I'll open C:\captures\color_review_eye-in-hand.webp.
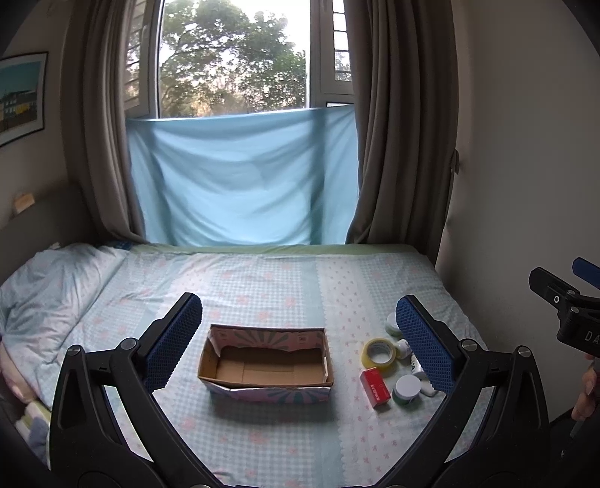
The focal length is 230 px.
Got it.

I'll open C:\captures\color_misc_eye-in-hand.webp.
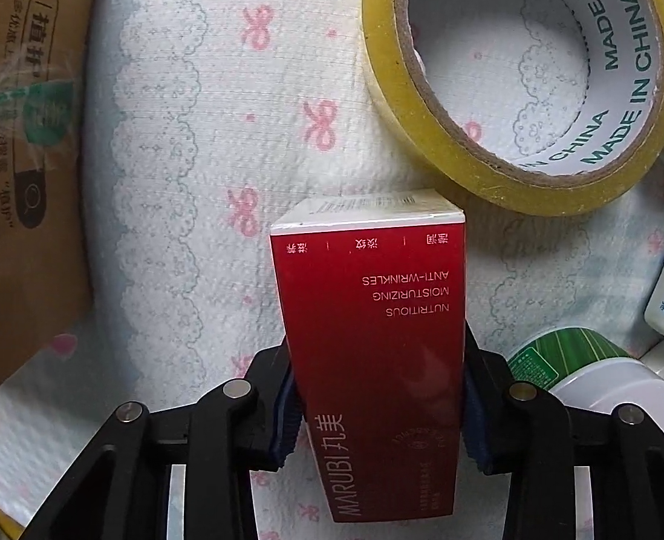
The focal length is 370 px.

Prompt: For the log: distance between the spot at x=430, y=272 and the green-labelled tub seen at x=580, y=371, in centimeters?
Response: 7.6 centimeters

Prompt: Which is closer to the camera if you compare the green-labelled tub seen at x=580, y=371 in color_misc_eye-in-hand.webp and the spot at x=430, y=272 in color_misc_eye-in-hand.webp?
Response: the spot at x=430, y=272 in color_misc_eye-in-hand.webp

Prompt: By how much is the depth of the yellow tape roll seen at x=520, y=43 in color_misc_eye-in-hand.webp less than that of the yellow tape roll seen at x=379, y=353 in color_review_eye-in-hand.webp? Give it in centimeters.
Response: 48.5 centimeters

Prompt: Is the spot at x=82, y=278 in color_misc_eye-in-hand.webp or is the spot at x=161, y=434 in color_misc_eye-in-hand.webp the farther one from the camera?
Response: the spot at x=82, y=278 in color_misc_eye-in-hand.webp

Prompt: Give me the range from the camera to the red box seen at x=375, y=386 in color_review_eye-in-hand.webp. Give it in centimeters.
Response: 45.6 centimeters

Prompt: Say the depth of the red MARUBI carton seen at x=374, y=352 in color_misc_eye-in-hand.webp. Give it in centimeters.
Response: 7.9 centimeters

